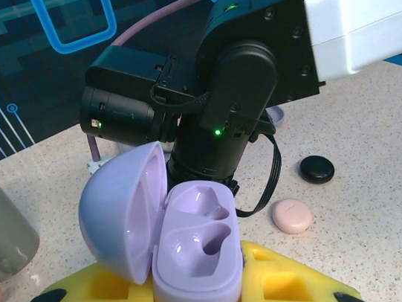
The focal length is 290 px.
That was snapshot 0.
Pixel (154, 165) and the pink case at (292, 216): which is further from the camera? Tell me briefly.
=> The pink case at (292, 216) is farther.
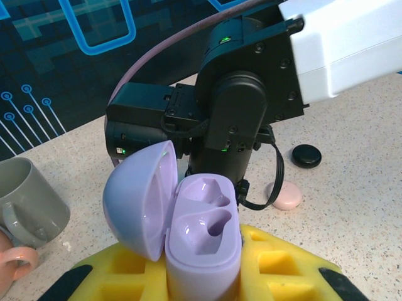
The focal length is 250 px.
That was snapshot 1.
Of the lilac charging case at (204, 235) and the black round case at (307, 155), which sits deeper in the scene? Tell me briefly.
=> The black round case is the more distant one.
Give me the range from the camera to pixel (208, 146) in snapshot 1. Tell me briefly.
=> 173 mm.
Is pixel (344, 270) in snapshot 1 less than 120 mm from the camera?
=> No
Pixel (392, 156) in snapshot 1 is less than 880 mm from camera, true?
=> Yes
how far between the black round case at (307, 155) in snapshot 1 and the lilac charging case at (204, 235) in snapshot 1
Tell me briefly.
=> Just about 392 mm.
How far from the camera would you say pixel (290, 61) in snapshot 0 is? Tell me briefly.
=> Around 158 mm.
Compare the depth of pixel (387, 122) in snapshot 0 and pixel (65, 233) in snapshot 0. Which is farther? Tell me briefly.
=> Pixel (387, 122) in snapshot 0, I'd say.
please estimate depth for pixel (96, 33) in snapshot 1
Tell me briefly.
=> The depth is 516 mm.
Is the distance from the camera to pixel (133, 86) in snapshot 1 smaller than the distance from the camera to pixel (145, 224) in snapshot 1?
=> No
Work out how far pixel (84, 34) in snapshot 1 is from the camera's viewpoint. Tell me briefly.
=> 503 mm or so.
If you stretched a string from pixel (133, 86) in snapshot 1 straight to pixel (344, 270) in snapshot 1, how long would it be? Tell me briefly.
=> About 323 mm, straight-line.
